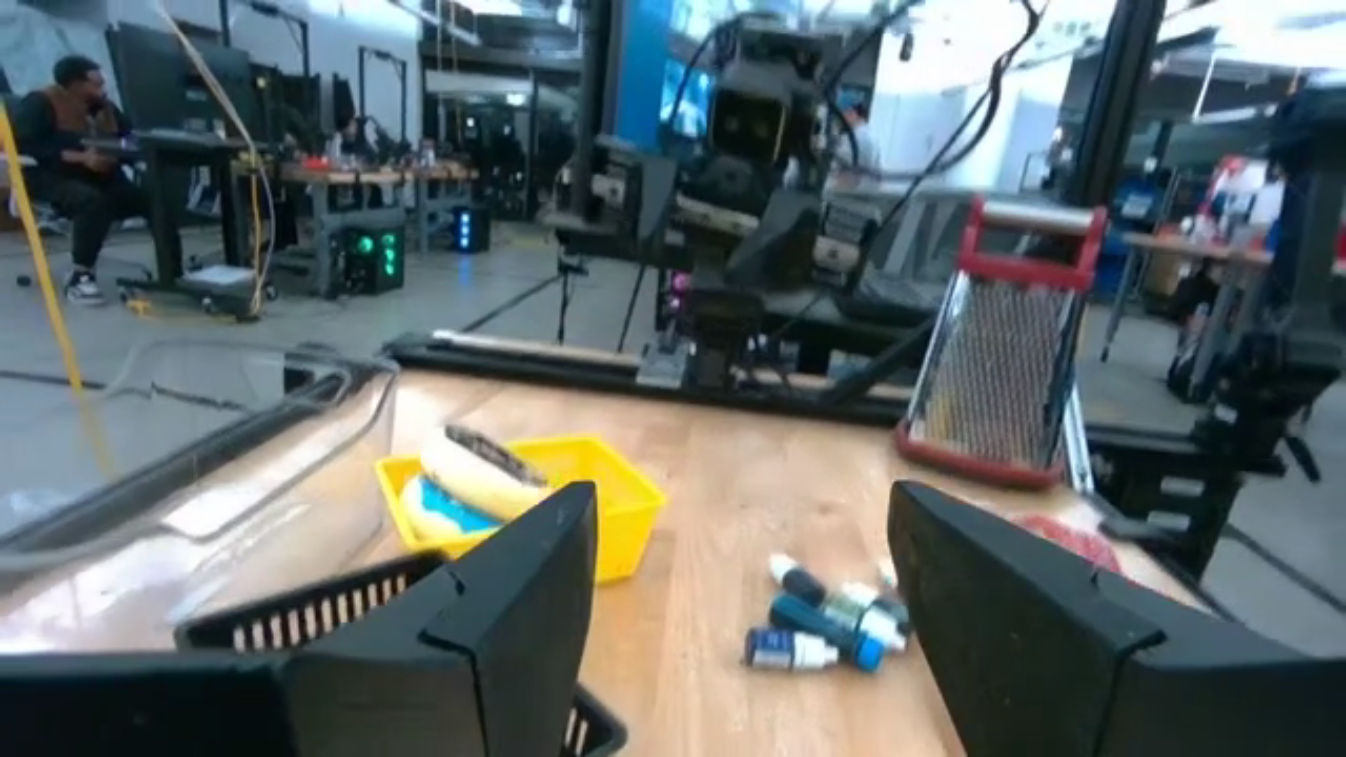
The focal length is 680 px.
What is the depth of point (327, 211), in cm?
412.8
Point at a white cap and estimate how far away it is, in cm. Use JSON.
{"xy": [783, 564], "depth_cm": 44.5}
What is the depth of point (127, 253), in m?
4.234
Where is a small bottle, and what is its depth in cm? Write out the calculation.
Location: (783, 650)
Endpoints: (746, 647), (838, 654)
Span in pixels = √((838 - 746)² + (654 - 647)²) = 92 px
Physical span ≈ 5.1 cm
Distance from the camera = focal length × physical span / span in pixels = 680 × 5.1 / 92 = 37.7 cm
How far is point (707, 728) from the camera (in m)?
0.319
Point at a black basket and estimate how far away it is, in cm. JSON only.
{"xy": [282, 621], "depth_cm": 29.2}
